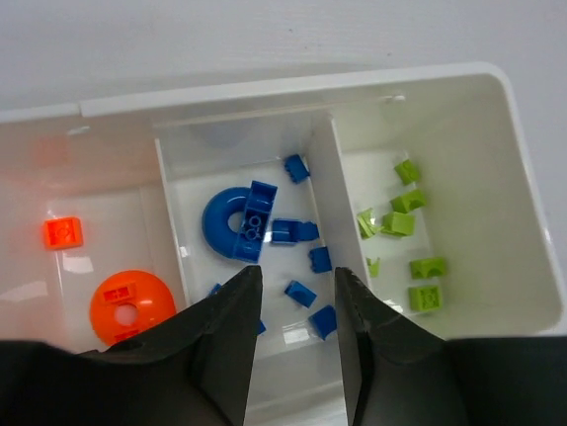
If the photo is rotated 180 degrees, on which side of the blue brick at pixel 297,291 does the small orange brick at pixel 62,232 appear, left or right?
Right.
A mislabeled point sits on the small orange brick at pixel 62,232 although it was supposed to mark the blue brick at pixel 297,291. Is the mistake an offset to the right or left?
Left.
